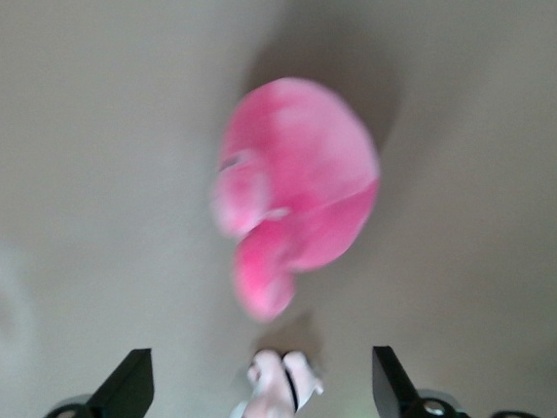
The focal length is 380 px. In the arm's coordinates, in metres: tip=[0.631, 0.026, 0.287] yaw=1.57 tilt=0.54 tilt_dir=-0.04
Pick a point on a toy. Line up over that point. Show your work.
Toy: pixel (299, 194)
Going straight down, the gripper lands at: (277, 139)
Offset right in the image ≈ 0.018 m
Offset up in the image ≈ -0.032 m
Image right, in the arm's axes = (cos(yaw), sin(yaw)) = (cos(1.57), sin(1.57)) = (0.001, 1.000)
Image up, in the arm's axes = (-sin(yaw), cos(yaw)) = (-1.000, 0.001)
Move = offset right × image right + offset up × image up = 0.018 × (0.001, 1.000) + (-0.032) × (-1.000, 0.001) = (0.032, 0.018) m
Target = tip + move = (0.631, 0.026) + (0.032, 0.018) = (0.663, 0.044) m
Distance to move = √(0.032² + 0.018²) = 0.037 m
Lined up before the move (within 0.02 m)? 0.037 ≥ 0.02, so no
